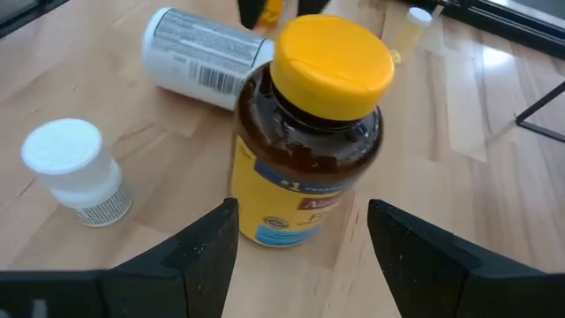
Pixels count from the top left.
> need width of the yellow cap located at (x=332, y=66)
4.3 cm
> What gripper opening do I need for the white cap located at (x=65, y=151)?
3.6 cm
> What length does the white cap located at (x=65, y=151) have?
7.0 cm
